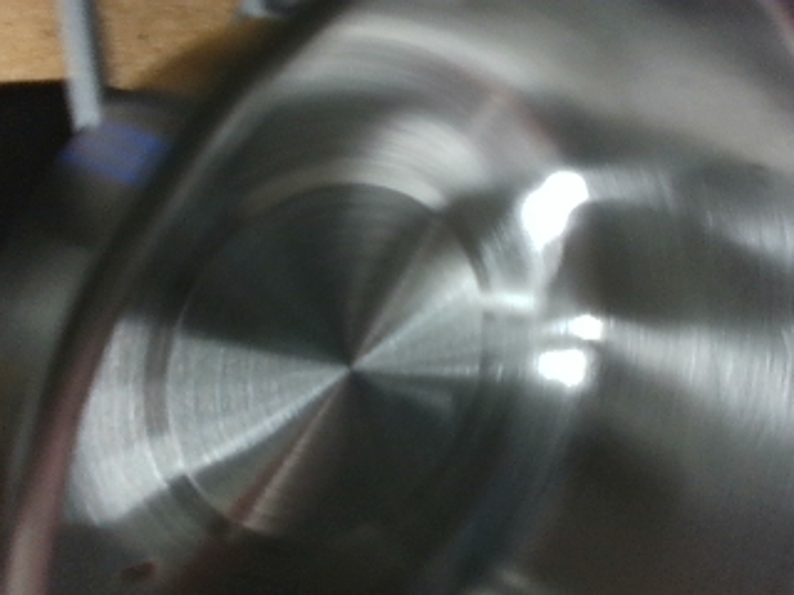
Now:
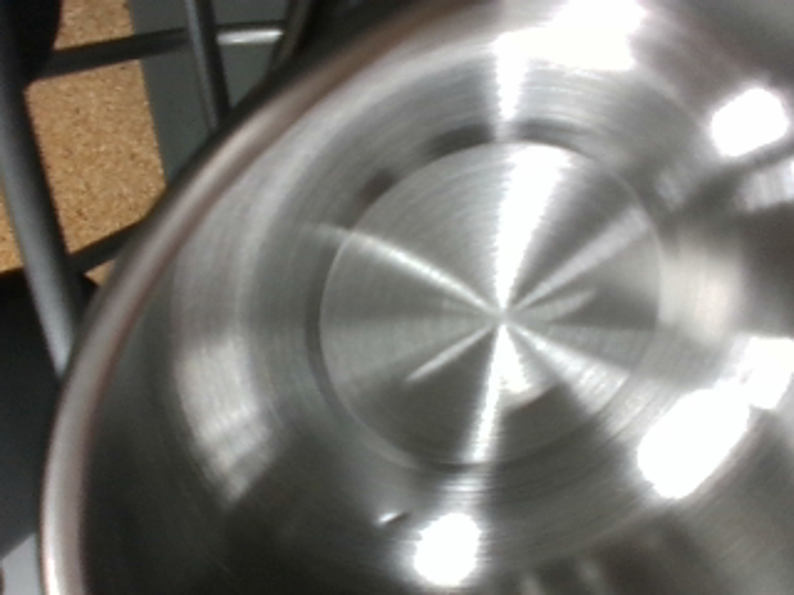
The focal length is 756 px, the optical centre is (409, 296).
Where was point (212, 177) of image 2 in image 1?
moved
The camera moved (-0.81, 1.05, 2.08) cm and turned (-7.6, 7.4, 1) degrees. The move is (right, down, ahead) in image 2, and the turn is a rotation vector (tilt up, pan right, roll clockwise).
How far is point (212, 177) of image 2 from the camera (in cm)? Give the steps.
In image 1: it moved, so can't triangulate
Estimated depth ~ 5.9 cm
